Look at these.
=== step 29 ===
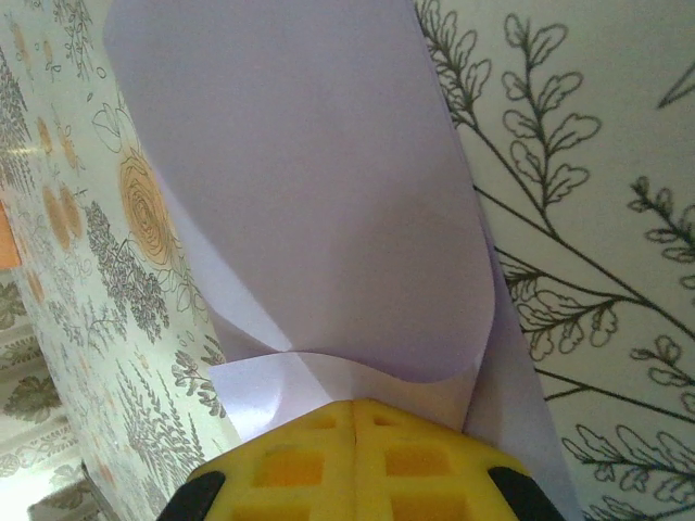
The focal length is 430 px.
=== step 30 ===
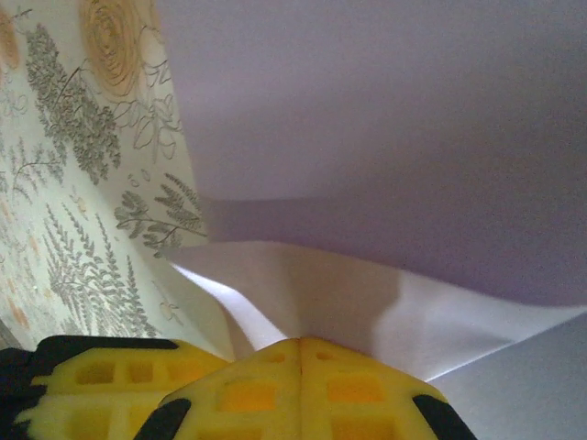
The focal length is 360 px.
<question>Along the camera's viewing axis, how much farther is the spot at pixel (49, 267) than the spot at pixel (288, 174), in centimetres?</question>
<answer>16.9 centimeters</answer>
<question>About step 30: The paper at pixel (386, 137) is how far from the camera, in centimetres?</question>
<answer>6.6 centimeters</answer>
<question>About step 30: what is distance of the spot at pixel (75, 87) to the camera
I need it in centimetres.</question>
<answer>14.2 centimeters</answer>
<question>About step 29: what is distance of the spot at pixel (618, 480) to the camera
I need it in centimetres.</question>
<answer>5.7 centimeters</answer>
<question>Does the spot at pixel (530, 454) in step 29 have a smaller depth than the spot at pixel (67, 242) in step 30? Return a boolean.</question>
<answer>true</answer>
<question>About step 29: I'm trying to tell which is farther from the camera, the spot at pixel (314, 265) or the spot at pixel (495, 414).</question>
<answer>the spot at pixel (314, 265)</answer>
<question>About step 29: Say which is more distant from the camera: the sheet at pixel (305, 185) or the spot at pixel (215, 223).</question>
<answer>the spot at pixel (215, 223)</answer>
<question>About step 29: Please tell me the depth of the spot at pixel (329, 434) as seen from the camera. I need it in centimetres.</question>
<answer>7.4 centimeters</answer>
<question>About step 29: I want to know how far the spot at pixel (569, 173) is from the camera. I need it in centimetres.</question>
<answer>5.0 centimeters</answer>
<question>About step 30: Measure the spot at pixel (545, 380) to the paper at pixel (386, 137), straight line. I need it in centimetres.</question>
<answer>5.0 centimeters</answer>
